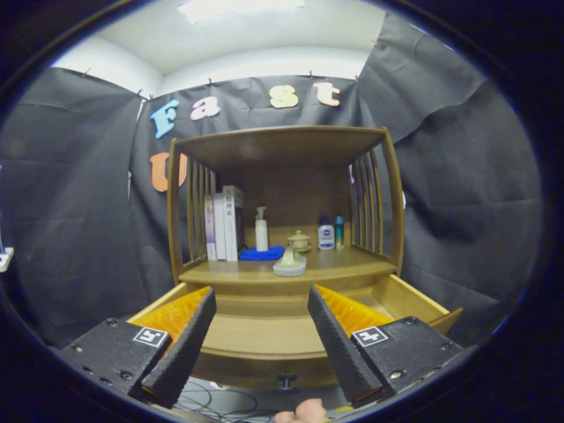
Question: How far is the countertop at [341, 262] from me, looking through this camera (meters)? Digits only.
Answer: 0.498

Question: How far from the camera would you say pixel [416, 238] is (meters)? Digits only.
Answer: 0.819

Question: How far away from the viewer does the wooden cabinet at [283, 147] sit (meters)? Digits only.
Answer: 0.516

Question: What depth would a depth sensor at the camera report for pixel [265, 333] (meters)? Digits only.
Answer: 0.329

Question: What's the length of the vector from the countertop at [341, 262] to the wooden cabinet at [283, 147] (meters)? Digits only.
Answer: 0.411

